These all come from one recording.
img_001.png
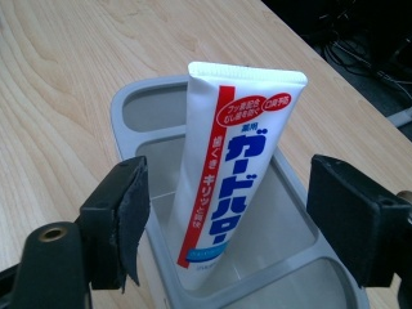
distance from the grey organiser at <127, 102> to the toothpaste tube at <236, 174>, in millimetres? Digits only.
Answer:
66
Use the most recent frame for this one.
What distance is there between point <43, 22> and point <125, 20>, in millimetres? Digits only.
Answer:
97
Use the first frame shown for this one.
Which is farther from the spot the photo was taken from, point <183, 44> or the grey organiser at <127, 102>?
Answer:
point <183, 44>
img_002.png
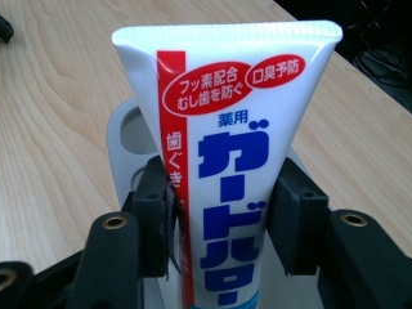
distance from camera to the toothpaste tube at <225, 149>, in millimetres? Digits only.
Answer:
73
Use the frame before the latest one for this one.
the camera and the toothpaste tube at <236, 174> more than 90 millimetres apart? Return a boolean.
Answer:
true
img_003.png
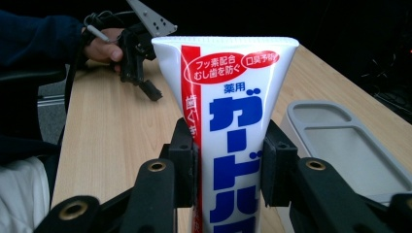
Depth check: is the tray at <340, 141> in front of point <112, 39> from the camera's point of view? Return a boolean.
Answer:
true
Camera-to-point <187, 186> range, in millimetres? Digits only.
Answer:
76
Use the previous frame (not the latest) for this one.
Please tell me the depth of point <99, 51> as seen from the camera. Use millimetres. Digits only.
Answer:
326
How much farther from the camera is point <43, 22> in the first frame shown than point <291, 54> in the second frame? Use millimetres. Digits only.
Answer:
267
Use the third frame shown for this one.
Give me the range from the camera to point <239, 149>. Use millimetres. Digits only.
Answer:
81
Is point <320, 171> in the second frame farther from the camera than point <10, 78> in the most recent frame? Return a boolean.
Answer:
false
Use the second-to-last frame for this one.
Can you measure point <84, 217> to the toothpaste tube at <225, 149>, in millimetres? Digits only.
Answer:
174
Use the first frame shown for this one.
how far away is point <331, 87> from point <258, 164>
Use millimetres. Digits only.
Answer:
310
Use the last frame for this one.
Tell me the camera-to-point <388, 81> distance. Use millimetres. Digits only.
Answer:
1683
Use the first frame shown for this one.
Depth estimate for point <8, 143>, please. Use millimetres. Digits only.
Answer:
238
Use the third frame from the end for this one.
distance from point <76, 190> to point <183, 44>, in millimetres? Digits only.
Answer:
236
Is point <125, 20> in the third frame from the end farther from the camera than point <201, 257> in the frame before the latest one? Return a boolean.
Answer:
true
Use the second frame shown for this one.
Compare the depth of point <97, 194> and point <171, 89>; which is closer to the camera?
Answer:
point <171, 89>
